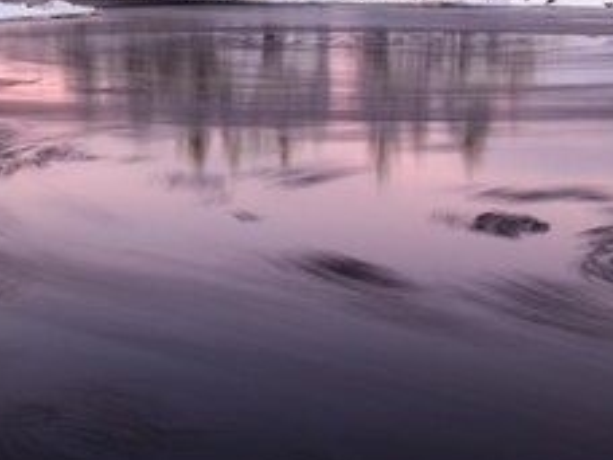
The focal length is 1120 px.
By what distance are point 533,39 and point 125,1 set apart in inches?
1614

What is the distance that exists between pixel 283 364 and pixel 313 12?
186 feet

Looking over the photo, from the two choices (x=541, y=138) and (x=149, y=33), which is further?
(x=149, y=33)

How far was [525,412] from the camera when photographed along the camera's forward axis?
677 centimetres

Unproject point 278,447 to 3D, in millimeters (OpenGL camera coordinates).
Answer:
(-158, -1166, -6126)

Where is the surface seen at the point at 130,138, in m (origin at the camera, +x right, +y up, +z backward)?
(-2.78, 1.44, -17.46)

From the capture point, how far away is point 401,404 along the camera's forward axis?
22.4 feet

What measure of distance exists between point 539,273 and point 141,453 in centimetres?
480

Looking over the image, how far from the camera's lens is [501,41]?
41.2m

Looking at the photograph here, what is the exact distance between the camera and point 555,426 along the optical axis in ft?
21.6

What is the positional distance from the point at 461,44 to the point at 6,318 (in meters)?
32.7

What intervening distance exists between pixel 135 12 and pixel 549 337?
55.0 meters

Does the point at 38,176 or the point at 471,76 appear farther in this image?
the point at 471,76

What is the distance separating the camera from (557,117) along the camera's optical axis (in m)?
20.9

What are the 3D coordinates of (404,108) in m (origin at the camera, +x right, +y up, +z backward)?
(1.88, 2.35, -21.70)

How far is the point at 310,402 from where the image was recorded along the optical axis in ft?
22.4

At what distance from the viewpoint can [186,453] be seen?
6.03m

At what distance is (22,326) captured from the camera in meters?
8.08

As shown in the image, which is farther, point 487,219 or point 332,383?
point 487,219

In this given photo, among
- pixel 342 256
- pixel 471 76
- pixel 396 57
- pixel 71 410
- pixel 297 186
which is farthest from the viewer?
pixel 396 57

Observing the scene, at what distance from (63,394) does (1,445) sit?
772 mm

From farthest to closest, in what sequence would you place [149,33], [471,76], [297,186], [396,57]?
1. [149,33]
2. [396,57]
3. [471,76]
4. [297,186]

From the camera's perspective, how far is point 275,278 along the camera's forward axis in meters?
9.55
